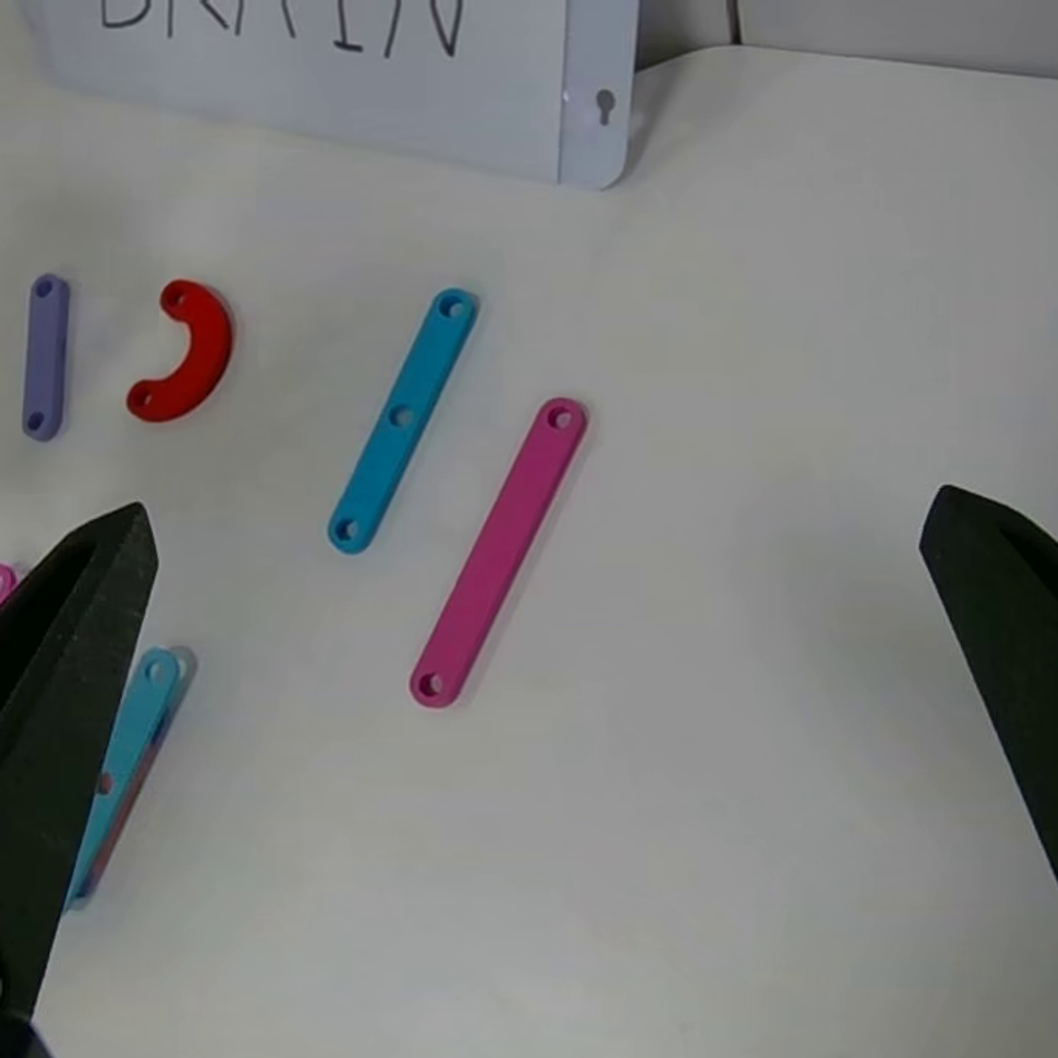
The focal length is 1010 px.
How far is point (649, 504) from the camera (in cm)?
37.5
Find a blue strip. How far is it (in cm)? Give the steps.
Location: (451, 314)
Opposite edges: (342, 550), (463, 291)
Size in the image = sqrt((463 - 342)**2 + (550 - 291)**2) = 286 px
Actual size ~ 12.0 cm
Distance from the camera = focal length * actual size / size in the image = 1010 * 12.0 / 286 = 42.4 cm
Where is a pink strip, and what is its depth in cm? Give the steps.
Location: (513, 522)
Opposite edges: (425, 705), (573, 400)
Size in the image = sqrt((573 - 425)**2 + (705 - 400)**2) = 339 px
Actual size ~ 13.1 cm
Distance from the camera = focal length * actual size / size in the image = 1010 * 13.1 / 339 = 39.0 cm
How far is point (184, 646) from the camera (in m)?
0.430
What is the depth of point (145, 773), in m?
0.421
